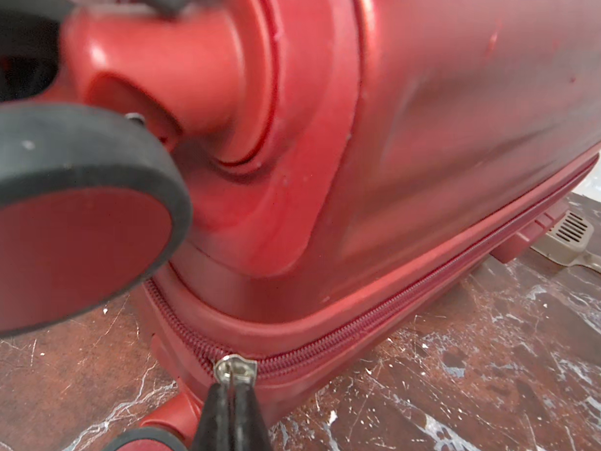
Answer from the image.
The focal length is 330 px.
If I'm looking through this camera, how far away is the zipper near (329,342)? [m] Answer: about 0.125 m
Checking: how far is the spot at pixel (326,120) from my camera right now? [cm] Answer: about 6.6 cm
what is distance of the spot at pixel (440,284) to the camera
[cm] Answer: about 18.4 cm
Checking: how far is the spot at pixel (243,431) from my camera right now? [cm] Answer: about 7.4 cm
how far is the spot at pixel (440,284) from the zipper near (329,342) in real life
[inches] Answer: about 3.3 in
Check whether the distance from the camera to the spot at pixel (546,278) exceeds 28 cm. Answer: yes
